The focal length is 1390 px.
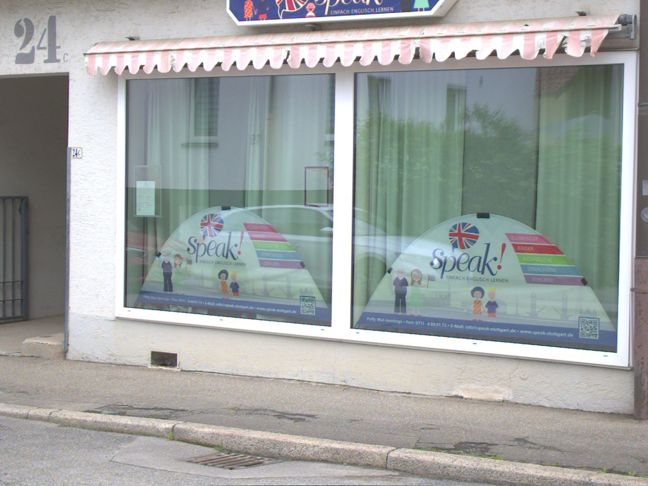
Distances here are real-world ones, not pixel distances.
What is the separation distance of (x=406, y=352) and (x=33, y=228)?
20.8 ft

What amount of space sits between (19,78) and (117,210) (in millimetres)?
1740

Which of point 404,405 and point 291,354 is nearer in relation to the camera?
point 404,405

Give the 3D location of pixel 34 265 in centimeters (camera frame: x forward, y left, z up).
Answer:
(1549, 324, -25)

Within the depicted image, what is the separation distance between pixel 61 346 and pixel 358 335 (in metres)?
3.42

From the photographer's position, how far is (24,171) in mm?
15424

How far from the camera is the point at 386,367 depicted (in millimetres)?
10727

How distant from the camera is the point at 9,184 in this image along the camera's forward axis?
15275 millimetres

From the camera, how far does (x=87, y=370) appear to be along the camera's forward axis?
12493 millimetres

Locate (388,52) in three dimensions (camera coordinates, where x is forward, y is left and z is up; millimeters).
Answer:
(10316, -478, 1410)

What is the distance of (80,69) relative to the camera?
1247 cm

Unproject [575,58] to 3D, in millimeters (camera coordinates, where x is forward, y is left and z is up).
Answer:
(9503, -1719, 1249)

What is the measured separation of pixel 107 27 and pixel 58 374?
10.1 feet

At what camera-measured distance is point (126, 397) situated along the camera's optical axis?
11125 millimetres

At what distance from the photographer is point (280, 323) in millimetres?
11503

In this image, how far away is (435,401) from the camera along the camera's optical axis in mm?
10482

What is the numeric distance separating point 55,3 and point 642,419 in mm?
6498

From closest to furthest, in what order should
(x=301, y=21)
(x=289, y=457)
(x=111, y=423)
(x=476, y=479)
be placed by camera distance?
(x=476, y=479)
(x=289, y=457)
(x=111, y=423)
(x=301, y=21)

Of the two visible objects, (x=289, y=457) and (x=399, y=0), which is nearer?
(x=289, y=457)

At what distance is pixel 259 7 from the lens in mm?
11129

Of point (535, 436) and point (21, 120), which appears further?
point (21, 120)

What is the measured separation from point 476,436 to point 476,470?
3.74 feet

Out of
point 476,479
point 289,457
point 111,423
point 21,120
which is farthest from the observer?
point 21,120
